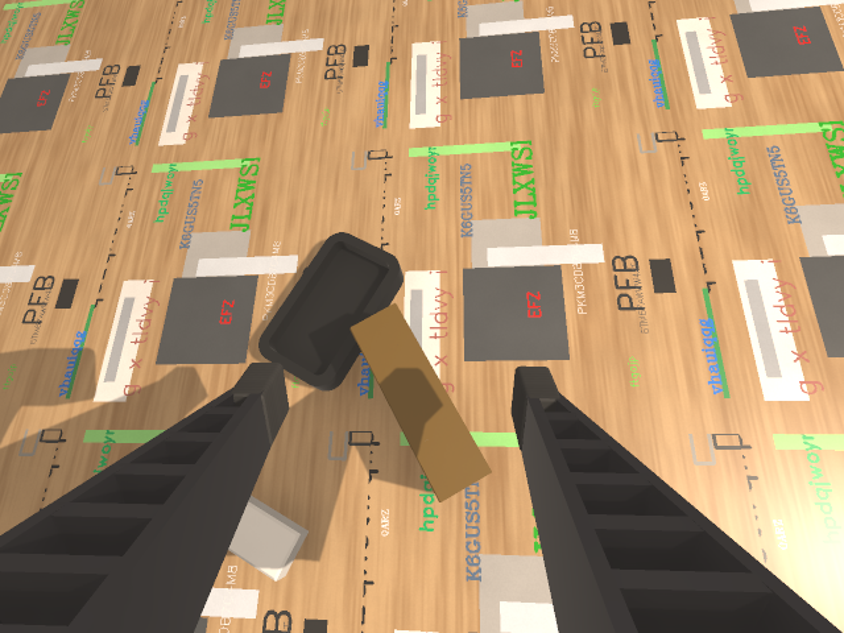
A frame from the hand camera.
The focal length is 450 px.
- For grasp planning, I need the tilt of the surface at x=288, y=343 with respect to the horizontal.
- 1°
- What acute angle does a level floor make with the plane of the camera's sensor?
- 20°
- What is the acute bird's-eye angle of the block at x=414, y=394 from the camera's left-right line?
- 61°
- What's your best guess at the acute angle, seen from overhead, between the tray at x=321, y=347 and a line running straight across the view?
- 60°
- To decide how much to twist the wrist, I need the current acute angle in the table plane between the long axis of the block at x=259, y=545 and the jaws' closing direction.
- 26°
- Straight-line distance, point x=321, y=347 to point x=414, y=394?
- 6.8cm
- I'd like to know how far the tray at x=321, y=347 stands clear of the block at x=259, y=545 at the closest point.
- 5.5cm
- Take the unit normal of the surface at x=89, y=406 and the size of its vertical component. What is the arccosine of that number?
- 0°
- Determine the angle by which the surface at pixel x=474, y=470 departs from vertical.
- 90°
